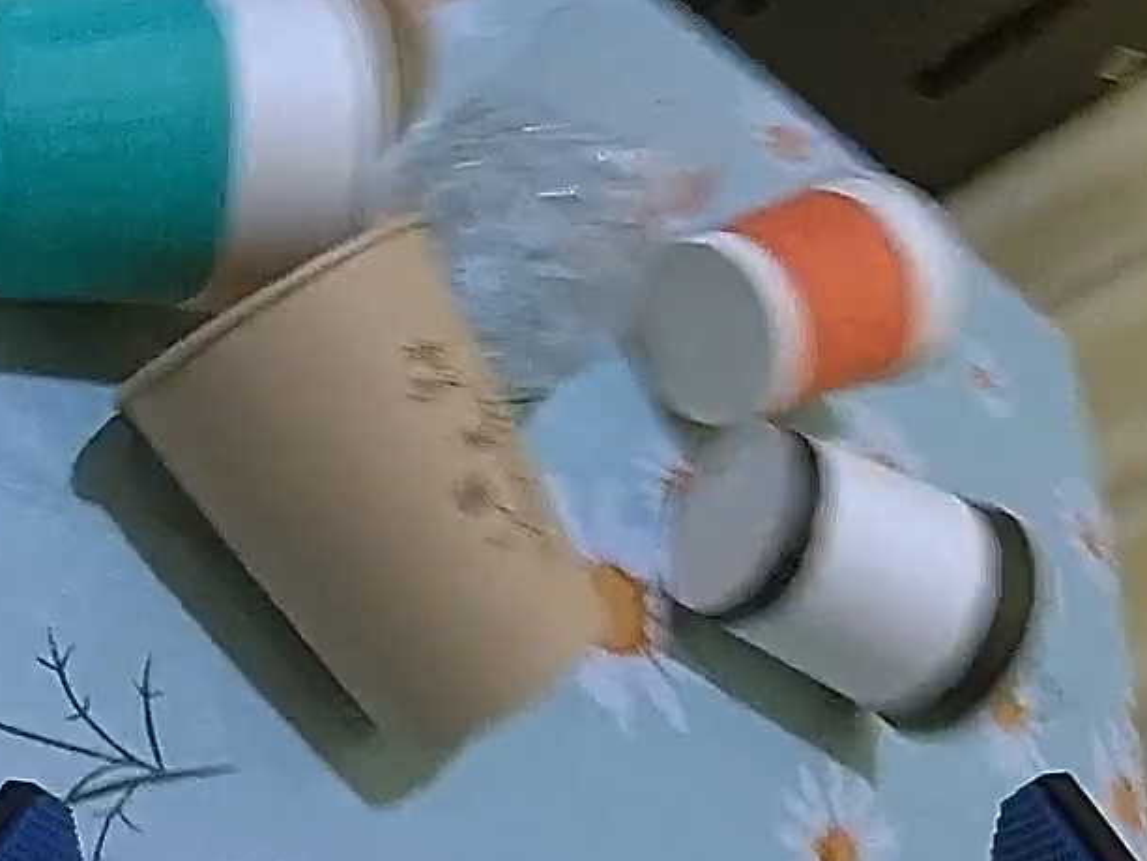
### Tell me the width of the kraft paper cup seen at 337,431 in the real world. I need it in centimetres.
I'd put it at 5.5 centimetres.

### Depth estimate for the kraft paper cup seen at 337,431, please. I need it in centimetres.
Roughly 19.2 centimetres from the viewpoint.

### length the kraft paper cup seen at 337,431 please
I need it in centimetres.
That's around 8.7 centimetres.

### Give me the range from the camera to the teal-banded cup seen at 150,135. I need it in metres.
0.186 metres or so.

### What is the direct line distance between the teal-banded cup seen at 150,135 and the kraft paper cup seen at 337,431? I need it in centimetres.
Looks like 6.1 centimetres.

